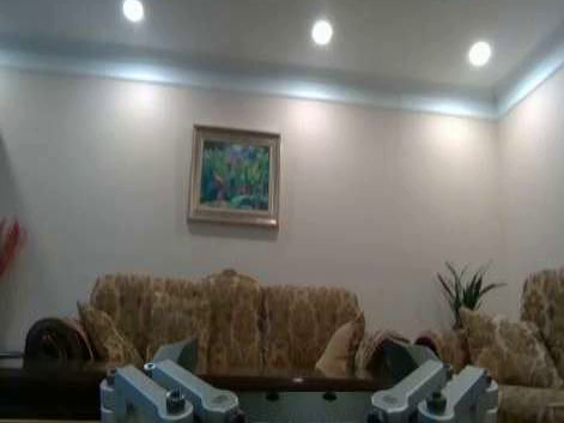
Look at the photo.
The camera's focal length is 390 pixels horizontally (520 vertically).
[request] Does the point at 329,295 appear closer to the camera than the point at 464,228 in this picture? Return a boolean.
[reply] True
[request] Does the point at 538,126 appear closer to the camera than the point at 6,333 in this picture? Return a boolean.
[reply] False
[request] How far from the camera would you say the point at 223,207 is (m)?
[reply] 3.37
[request] Looking at this photo, what's the depth of the point at 367,163 (m)?
[reply] 3.65
[request] Can you tell how far the point at 490,307 is from the camera (m)?
[reply] 3.49
